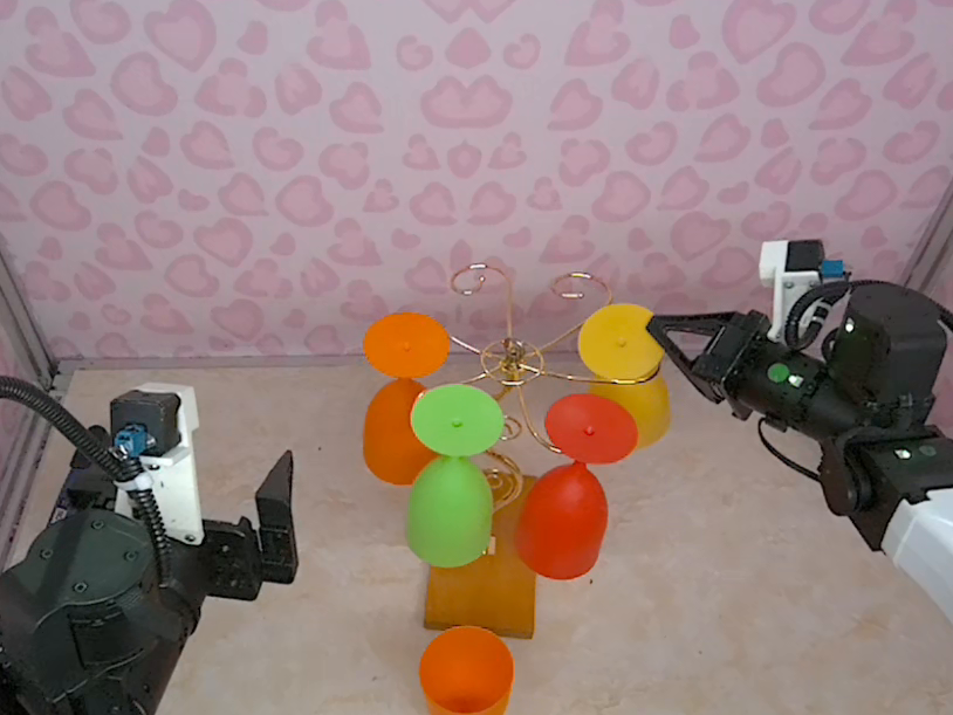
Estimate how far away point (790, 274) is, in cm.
70.5
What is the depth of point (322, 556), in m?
1.031
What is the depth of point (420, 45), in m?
0.933
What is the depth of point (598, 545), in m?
0.808
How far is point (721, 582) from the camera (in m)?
1.007
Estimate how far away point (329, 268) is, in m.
1.149
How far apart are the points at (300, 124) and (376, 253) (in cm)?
19.5
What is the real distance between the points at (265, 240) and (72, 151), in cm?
24.3
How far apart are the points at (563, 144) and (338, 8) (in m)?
0.294
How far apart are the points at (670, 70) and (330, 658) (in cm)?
74.0
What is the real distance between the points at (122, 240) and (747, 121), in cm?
76.6
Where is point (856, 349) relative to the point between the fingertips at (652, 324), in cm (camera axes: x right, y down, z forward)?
9.8, 3.7, -16.0
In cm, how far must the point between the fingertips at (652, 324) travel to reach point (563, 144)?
35.0
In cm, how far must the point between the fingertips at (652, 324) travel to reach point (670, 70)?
36.3
